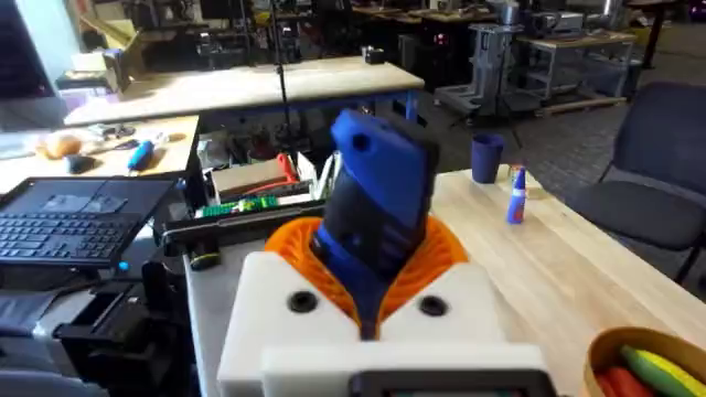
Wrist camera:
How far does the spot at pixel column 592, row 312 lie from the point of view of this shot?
The camera is 58.9 centimetres from the spot at pixel column 592, row 312.
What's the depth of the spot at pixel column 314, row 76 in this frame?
It's about 253.5 centimetres away.
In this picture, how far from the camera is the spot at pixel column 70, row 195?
That's 92.8 centimetres.
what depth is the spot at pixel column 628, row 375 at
Approximately 42.1 centimetres.
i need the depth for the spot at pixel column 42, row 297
Roughly 36.4 centimetres from the viewpoint.
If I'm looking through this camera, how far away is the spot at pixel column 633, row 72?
About 424.1 centimetres.
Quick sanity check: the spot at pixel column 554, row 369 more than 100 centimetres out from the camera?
no
